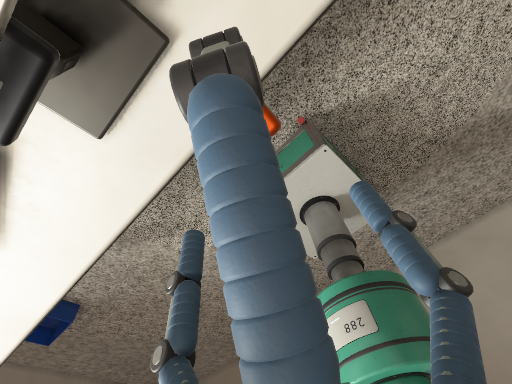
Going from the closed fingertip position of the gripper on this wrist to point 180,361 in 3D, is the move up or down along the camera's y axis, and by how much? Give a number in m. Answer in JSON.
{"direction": "down", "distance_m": 0.093}

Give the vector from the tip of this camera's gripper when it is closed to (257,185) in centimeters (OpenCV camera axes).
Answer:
(-0.4, 1.1, -13.0)

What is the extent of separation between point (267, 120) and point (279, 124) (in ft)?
0.047

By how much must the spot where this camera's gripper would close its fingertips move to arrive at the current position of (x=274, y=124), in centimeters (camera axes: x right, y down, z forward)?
(1.6, -6.2, 12.3)

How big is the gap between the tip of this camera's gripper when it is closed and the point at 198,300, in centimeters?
8.6

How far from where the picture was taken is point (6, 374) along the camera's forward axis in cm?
239.4

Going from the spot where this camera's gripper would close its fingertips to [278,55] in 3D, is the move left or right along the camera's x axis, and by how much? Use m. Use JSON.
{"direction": "right", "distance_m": 0.036}

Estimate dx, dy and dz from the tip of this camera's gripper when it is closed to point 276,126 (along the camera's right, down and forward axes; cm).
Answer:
(1.9, -6.0, 12.3)

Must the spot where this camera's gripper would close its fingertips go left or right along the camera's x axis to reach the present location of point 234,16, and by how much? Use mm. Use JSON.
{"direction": "left", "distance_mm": 39}

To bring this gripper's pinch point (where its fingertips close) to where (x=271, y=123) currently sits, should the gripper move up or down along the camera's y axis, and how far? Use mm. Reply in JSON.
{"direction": "up", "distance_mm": 63}

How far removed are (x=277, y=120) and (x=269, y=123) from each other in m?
0.010

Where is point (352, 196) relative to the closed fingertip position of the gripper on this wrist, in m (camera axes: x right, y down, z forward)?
(0.062, 0.015, 0.011)

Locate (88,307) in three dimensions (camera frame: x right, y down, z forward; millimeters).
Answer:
(-1294, 892, 2089)

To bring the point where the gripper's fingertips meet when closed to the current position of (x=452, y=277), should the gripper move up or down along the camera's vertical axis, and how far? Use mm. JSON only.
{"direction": "down", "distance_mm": 51}

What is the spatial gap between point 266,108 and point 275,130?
0.086 feet

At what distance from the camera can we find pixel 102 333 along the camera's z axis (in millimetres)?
2333

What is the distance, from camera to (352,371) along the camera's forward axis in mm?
680

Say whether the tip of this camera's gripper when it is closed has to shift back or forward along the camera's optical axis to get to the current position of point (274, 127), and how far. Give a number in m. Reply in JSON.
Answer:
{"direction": "forward", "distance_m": 0.123}

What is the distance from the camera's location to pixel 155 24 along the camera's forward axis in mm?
435

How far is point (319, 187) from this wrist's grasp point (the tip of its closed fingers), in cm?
107.8
